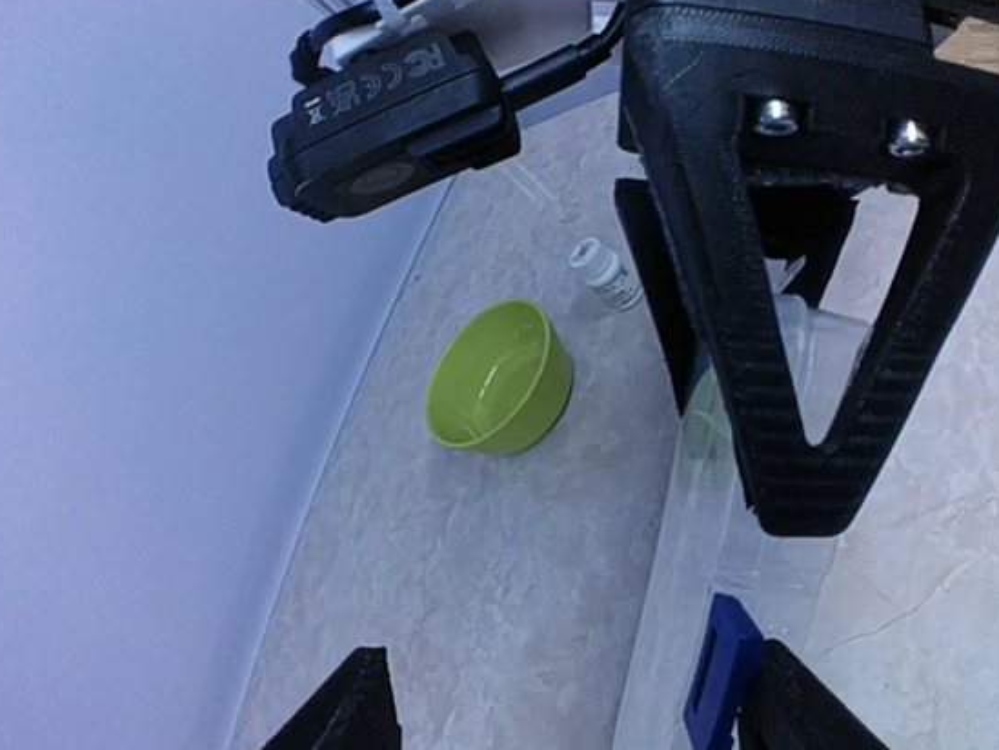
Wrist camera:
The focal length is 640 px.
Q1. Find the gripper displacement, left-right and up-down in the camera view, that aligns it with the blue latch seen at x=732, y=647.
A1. 2.6 cm to the right, 0.7 cm up

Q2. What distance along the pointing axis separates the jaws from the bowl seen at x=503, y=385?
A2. ~35.2 cm

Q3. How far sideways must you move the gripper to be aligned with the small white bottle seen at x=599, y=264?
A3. 2.7 cm to the right

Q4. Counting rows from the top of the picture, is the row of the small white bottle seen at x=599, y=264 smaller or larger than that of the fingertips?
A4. smaller

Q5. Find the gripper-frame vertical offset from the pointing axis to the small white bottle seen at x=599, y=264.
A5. 4.2 cm down

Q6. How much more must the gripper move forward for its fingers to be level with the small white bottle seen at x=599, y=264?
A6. ~34.0 cm

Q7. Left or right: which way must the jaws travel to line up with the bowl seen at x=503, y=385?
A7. left

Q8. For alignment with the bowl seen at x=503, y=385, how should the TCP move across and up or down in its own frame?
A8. 4.0 cm to the left, 13.8 cm down

